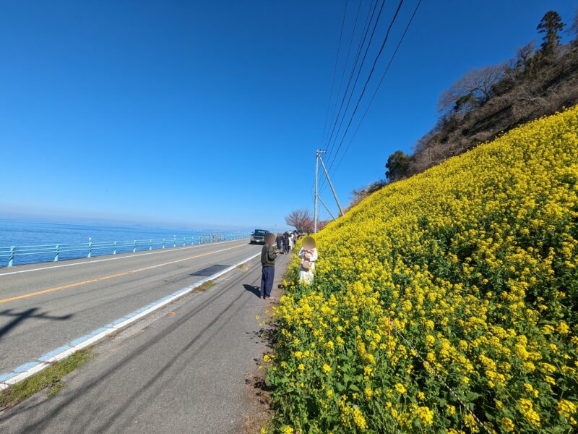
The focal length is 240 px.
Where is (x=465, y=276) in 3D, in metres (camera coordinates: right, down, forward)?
(3.27, 1.10, 4.38)

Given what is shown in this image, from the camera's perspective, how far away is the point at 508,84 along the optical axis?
70.1 feet

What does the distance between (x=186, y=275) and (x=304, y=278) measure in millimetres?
6278

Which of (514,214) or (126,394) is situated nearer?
(126,394)

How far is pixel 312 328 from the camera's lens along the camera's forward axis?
3.53 metres

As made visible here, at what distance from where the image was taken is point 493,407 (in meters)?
1.94

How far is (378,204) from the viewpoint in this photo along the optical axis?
14.8 m

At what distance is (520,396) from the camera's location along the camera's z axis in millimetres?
1864

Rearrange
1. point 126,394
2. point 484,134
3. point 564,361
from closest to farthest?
point 564,361
point 126,394
point 484,134

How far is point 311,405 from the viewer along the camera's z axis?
2322mm

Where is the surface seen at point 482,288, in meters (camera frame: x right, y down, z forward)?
(3.32, 1.22, 4.04)

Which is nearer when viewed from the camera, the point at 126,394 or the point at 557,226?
the point at 126,394

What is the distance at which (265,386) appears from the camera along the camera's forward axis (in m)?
3.02

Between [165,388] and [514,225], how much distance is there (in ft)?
21.7

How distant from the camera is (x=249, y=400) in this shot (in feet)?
9.07

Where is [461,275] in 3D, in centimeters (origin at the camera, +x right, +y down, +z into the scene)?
(327, 110, 448)

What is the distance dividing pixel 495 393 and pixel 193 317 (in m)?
5.13

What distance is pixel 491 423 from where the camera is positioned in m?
1.81

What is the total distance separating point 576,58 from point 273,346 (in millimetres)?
24547

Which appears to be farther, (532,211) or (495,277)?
(532,211)

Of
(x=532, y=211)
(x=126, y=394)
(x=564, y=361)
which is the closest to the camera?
(x=564, y=361)

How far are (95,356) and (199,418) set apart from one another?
2.30 m

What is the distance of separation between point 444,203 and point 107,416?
30.8 ft
